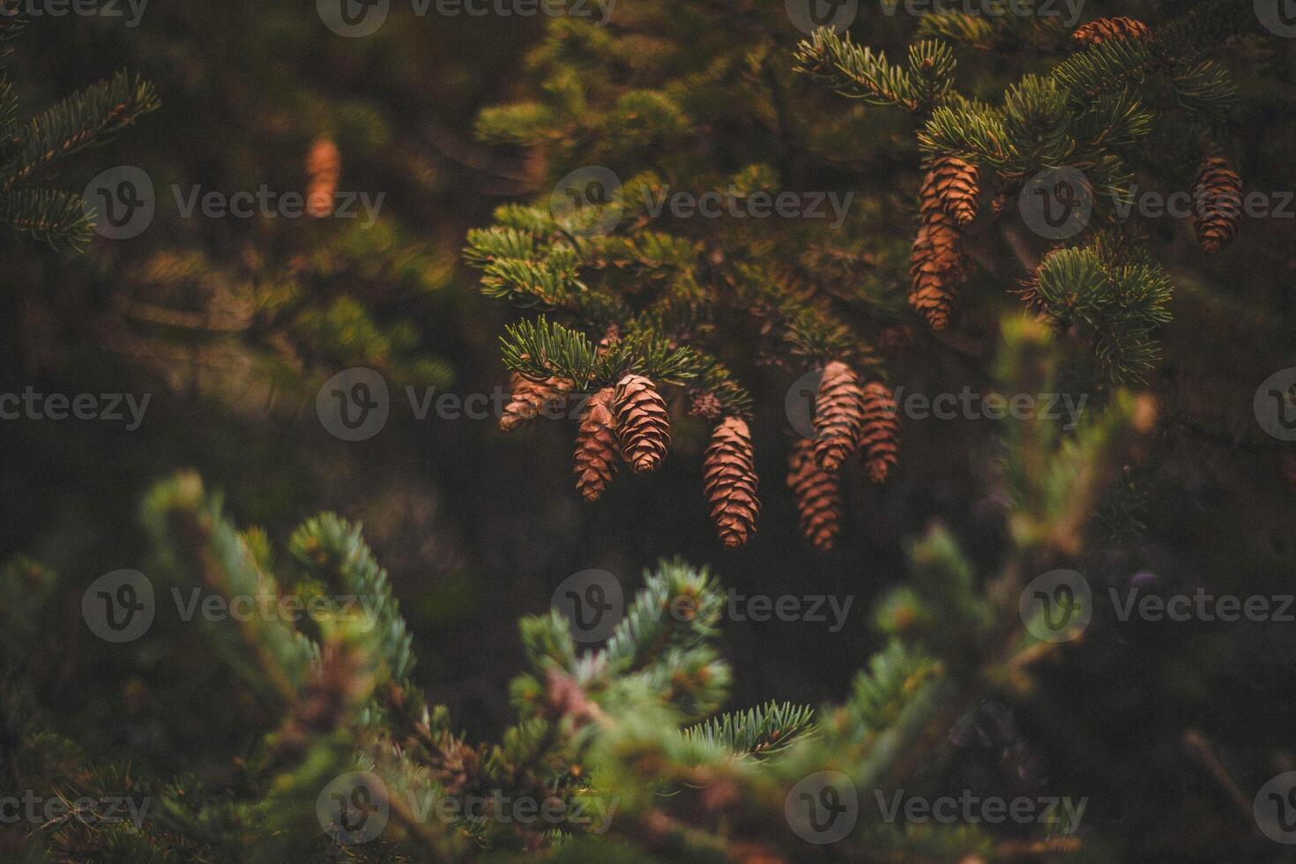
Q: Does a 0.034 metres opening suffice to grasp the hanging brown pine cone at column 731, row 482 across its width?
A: Yes
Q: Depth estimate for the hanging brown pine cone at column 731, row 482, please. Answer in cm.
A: 31.1 centimetres
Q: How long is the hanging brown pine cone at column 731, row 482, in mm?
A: 44 millimetres
